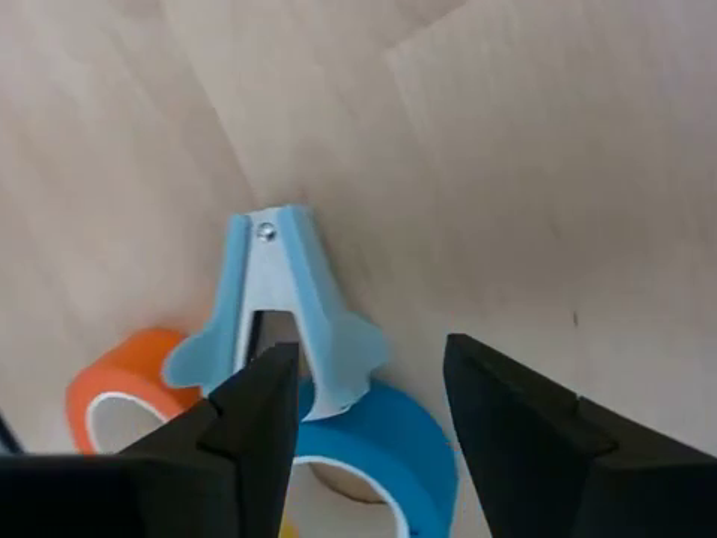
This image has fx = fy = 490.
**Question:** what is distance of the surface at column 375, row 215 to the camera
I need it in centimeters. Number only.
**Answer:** 12.4

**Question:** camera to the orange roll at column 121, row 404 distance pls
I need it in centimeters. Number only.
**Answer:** 15.9

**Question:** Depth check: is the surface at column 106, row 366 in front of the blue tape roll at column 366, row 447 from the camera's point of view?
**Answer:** Nope.

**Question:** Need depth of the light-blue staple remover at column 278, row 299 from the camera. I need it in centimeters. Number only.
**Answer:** 12.3

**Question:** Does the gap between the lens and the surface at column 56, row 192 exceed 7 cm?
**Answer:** Yep.

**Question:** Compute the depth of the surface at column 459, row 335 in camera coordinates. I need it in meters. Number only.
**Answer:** 0.107

